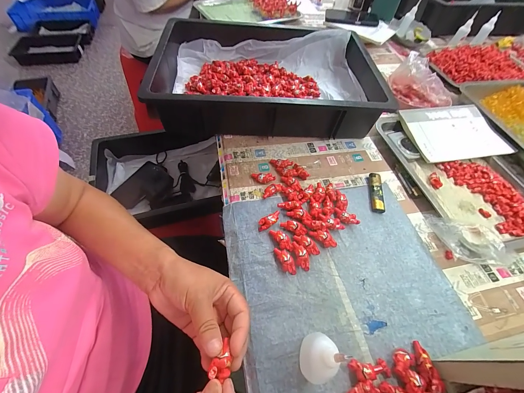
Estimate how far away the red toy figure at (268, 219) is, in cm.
36.3
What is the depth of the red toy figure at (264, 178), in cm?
41.2
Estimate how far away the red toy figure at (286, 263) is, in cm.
32.9
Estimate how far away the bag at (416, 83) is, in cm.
51.0
